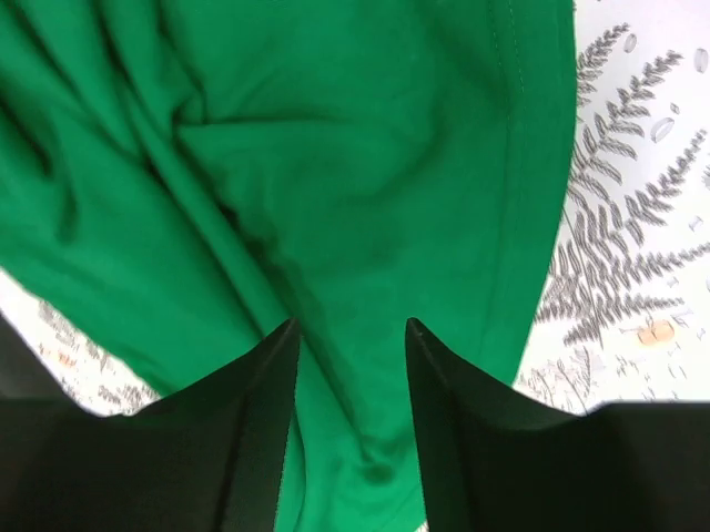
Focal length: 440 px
In this photo, of the point at 340,412 and the point at 462,195, the one closer to the camera is the point at 462,195.
The distance between the camera and the point at 549,329 comes out to 19.8 centimetres.
Between the point at 692,137 and the point at 185,400, the one closer to the camera is the point at 185,400.
